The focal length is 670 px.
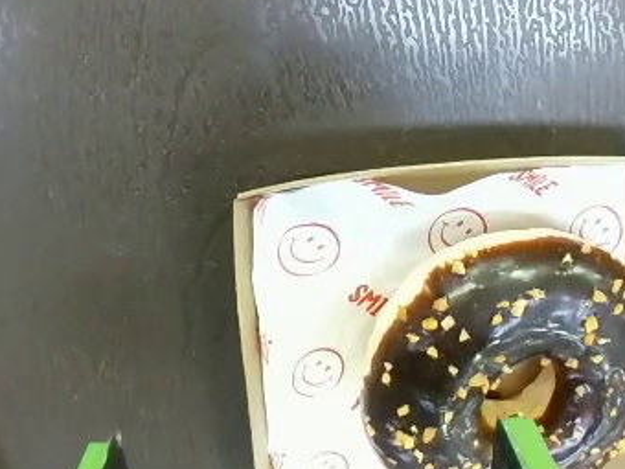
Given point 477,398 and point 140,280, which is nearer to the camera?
point 477,398

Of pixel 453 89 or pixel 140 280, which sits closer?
pixel 453 89

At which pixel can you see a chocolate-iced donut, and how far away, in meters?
(511, 372), 0.182 meters

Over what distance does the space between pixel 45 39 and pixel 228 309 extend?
0.100 meters

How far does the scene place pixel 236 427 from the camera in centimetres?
22.7

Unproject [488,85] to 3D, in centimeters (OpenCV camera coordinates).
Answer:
(5.0, -4.2, 18.2)

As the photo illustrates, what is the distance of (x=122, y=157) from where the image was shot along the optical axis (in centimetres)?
19.0

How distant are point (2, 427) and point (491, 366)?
18.1 centimetres

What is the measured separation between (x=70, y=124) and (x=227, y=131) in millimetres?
47

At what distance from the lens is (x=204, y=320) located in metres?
0.210

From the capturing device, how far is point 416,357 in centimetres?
17.4

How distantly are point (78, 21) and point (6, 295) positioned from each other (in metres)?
0.095

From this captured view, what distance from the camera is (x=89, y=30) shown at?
17.6cm

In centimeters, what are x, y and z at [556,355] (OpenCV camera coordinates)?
(6.9, 3.4, 17.7)

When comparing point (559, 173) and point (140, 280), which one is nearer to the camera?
point (559, 173)

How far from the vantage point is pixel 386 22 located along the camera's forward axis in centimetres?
17.6

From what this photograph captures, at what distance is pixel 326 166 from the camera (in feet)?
0.627

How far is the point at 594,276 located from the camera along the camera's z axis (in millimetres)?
172
